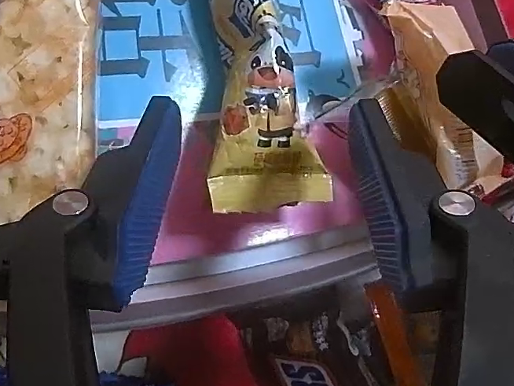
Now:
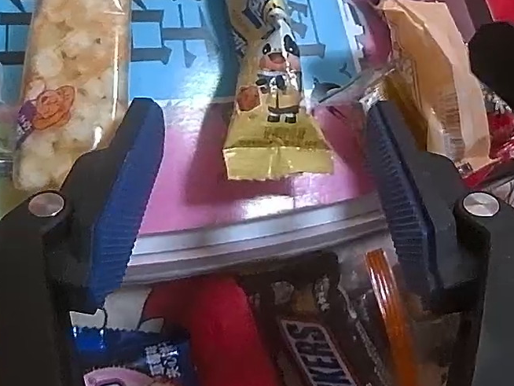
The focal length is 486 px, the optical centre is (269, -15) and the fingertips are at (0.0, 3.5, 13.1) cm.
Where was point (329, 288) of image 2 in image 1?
[327, 326]
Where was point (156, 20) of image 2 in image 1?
[131, 27]
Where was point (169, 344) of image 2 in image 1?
out of view
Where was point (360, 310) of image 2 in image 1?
[361, 346]
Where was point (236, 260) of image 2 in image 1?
[225, 301]
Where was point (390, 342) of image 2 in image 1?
[394, 377]
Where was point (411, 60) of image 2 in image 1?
[417, 71]
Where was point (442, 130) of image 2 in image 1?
[452, 151]
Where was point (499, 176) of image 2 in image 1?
[510, 194]
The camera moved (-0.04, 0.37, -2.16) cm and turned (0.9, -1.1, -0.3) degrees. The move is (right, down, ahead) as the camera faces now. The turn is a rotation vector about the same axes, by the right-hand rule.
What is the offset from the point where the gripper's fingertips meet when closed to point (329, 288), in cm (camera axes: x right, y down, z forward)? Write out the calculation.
Same point in image 1: (327, 326)
Lens distortion: too large to triangulate
Depth ≈ 14.1 cm
Right of the camera ≈ 2.0 cm
Down from the camera ≈ 10.3 cm
Offset = (right, down, depth) - fingertips = (2.0, 10.3, 14.1) - (0.0, 3.5, 13.1) = (2.0, 6.8, 1.0) cm
Would the fingertips close on that exact spot? no
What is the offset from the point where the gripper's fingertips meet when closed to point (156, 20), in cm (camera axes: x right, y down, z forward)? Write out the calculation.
Same point in image 1: (131, 27)
Lens distortion: too large to triangulate
Depth ≈ 19.1 cm
Right of the camera = (x - centre x) * depth / focal length = (156 - 269) * 19.1 / 486 = -4.4 cm
Down from the camera = (y - centre y) * depth / focal length = (20 - (-15)) * 19.1 / 486 = 1.4 cm
Offset = (right, down, depth) - fingertips = (-4.4, 1.4, 19.1) - (0.0, 3.5, 13.1) = (-4.4, -2.1, 6.0) cm
Would the fingertips close on that exact spot? no
